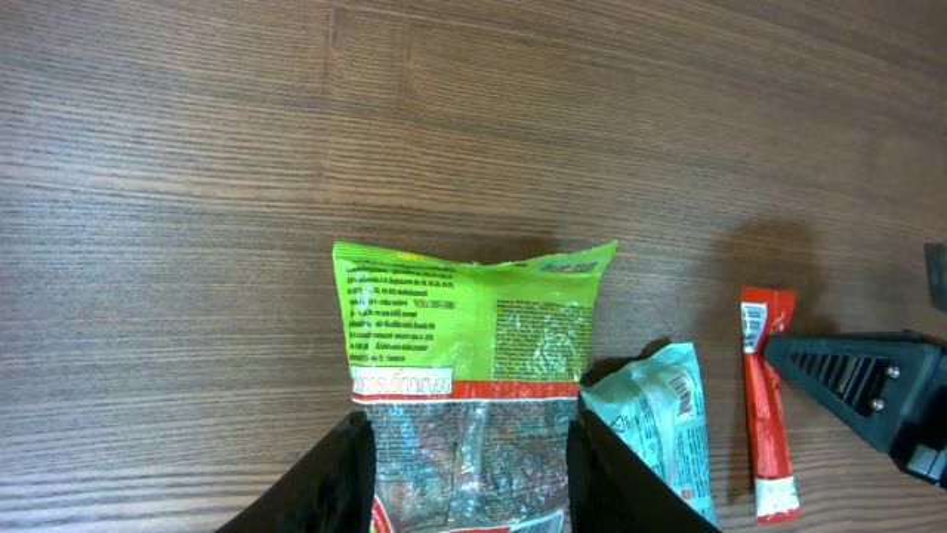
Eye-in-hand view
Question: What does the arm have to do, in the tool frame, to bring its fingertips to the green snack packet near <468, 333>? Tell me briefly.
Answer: Go 0.2 cm left, 5.4 cm down and 11.7 cm forward.

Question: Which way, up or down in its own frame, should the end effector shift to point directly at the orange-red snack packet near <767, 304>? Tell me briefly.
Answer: Go down.

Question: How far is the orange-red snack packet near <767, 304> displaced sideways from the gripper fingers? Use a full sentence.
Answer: The left/right gap between the gripper fingers and the orange-red snack packet near <767, 304> measures 19.3 cm right.

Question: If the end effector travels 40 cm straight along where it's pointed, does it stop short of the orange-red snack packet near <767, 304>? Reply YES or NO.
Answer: NO

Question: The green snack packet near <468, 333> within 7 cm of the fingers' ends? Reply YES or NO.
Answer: NO

